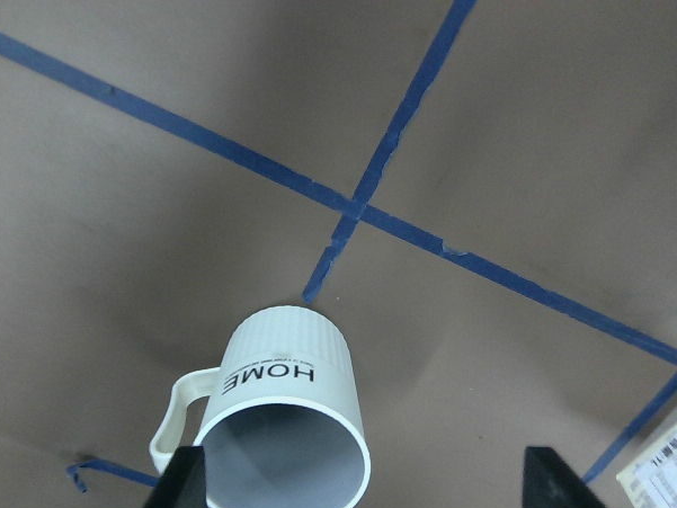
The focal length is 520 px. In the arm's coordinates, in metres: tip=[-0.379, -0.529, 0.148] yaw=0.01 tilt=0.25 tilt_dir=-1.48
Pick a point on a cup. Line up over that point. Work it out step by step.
Cup: pixel (285, 399)
Going straight down, the gripper lands at: (335, 273)
Offset right in the picture ≈ -0.026 m
Offset up in the picture ≈ -0.022 m
Picture right, in the arm's axes = (cos(yaw), sin(yaw)) = (cos(0.01), sin(0.01)) = (1.000, 0.010)
Picture up, in the arm's axes = (-sin(yaw), cos(yaw)) = (-0.010, 1.000)
Move = offset right × picture right + offset up × picture up = -0.026 × (1.000, 0.010) + (-0.022) × (-0.010, 1.000) = (-0.026, -0.022) m
Goal = tip + move = (-0.379, -0.529) + (-0.026, -0.022) = (-0.405, -0.551) m
Distance to move = √((-0.026)² + (-0.022)²) = 0.034 m
Already lined up (within 0.02 m)? 0.034 ≥ 0.02, so no
